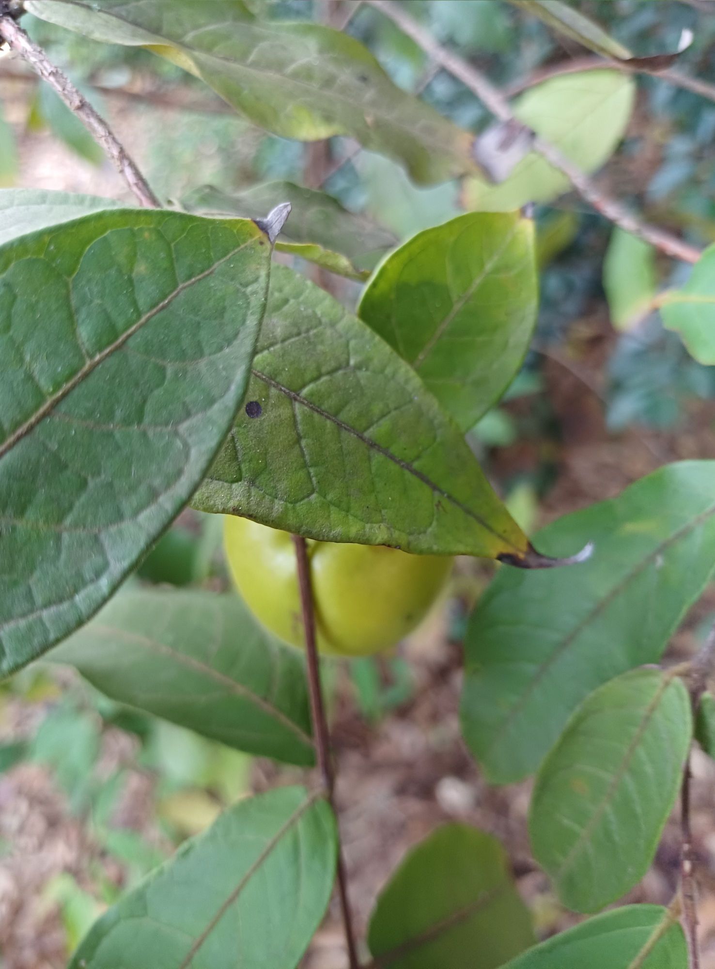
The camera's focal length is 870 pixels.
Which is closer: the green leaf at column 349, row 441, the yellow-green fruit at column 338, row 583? The green leaf, it seems.
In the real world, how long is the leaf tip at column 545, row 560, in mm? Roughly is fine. It comes to about 16 mm.
